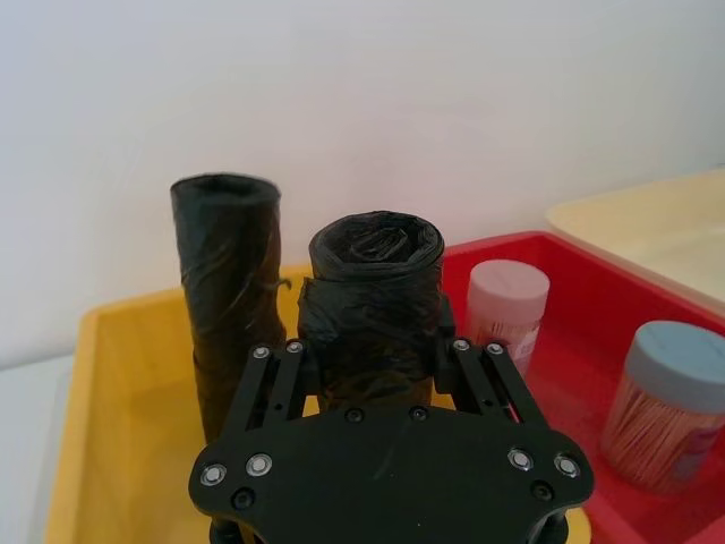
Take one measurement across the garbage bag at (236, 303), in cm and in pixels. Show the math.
Physical span ~ 4.1 cm
Edge pixels: (188, 310), (275, 299)
Apparent span = sqrt((275 - 188)**2 + (310 - 299)**2) = 88 px
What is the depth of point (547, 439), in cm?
10.4
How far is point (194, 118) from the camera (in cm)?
31.8
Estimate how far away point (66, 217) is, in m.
0.31
